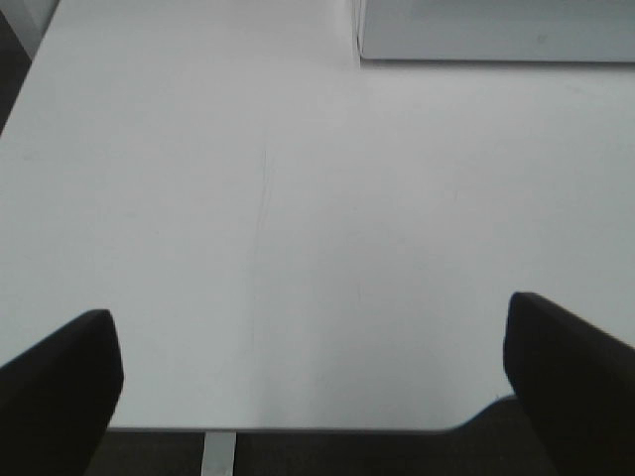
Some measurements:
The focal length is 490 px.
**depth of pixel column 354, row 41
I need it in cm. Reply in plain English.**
The camera is separated from pixel column 354, row 41 by 52.4 centimeters.

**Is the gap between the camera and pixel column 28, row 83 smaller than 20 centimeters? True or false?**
false

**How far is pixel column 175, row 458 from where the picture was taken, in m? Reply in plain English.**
The camera sees pixel column 175, row 458 at a depth of 0.322 meters.

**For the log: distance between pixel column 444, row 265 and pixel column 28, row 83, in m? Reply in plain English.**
Straight-line distance, pixel column 444, row 265 to pixel column 28, row 83: 0.439 meters.

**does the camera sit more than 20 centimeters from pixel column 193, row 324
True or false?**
true

